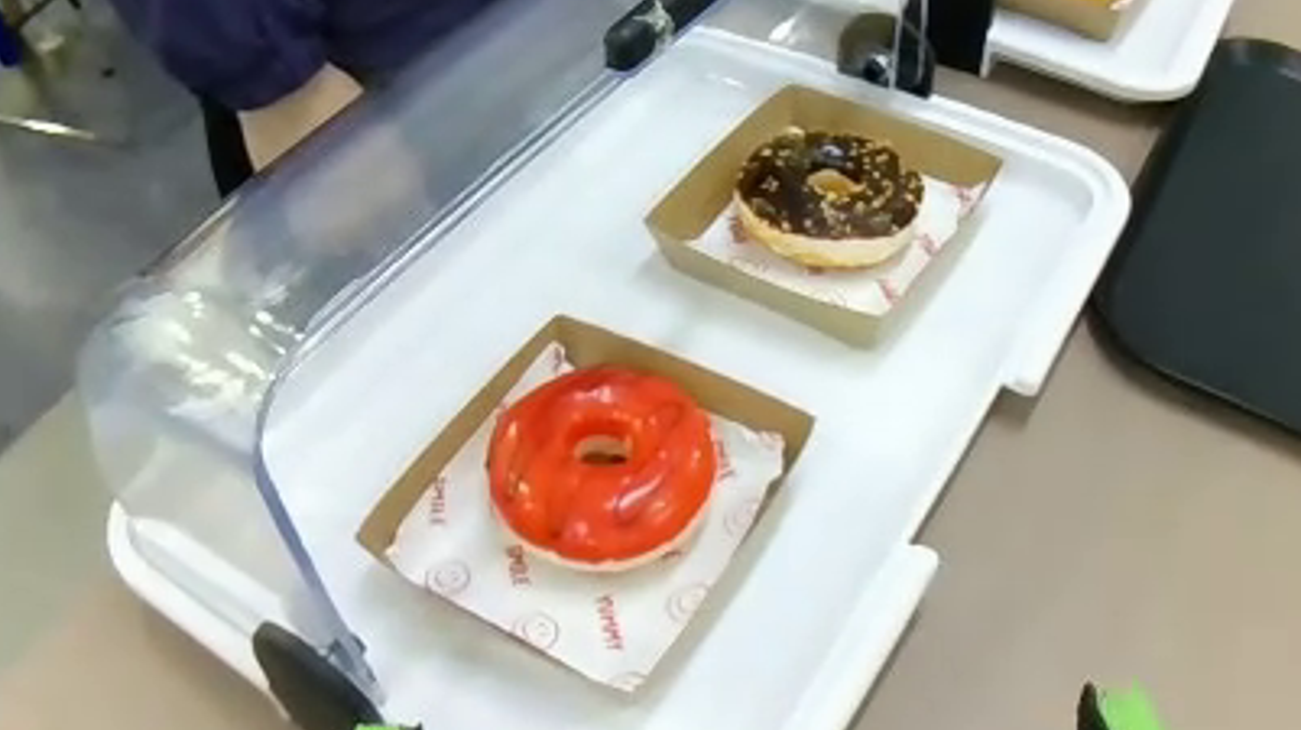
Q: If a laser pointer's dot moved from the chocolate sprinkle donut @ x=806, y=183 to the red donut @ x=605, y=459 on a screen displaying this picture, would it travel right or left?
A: left
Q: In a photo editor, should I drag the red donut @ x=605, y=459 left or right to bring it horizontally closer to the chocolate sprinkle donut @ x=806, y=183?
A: right
